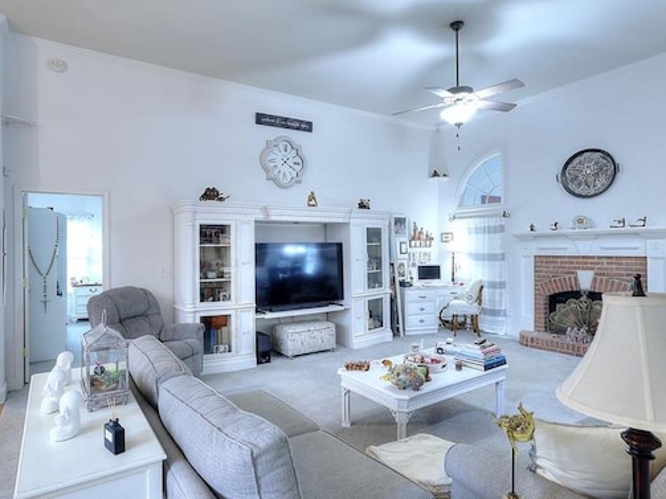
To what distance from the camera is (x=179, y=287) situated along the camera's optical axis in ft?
15.0

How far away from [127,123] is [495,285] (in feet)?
17.6

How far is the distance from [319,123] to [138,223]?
9.30ft

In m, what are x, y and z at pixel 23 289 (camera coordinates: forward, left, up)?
(3.85, 3.03, -0.39)

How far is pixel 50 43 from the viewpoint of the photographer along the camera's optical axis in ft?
13.0

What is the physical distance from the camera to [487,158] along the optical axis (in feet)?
21.6

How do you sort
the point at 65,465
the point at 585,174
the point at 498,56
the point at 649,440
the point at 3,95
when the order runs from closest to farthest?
the point at 649,440, the point at 65,465, the point at 3,95, the point at 498,56, the point at 585,174

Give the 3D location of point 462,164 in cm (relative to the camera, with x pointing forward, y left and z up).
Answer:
(689, -206, 136)

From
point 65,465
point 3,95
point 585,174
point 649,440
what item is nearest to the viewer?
point 649,440

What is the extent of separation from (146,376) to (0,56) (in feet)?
11.8

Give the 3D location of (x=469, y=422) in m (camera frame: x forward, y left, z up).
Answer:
(3.28, -1.04, -1.33)

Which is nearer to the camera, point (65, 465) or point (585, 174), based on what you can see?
point (65, 465)

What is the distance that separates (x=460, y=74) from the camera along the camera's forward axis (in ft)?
16.7

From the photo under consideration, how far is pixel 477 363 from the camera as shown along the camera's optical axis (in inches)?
131

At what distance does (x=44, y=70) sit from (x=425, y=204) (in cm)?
554

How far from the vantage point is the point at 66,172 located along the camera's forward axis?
160 inches

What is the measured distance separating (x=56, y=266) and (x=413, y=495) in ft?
15.9

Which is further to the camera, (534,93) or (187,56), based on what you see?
(534,93)

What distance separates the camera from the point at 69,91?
4.07 m

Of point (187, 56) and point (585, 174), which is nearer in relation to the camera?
point (187, 56)

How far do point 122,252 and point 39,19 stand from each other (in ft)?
7.41

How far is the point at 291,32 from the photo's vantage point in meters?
3.97

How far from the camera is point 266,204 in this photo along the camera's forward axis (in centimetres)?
499
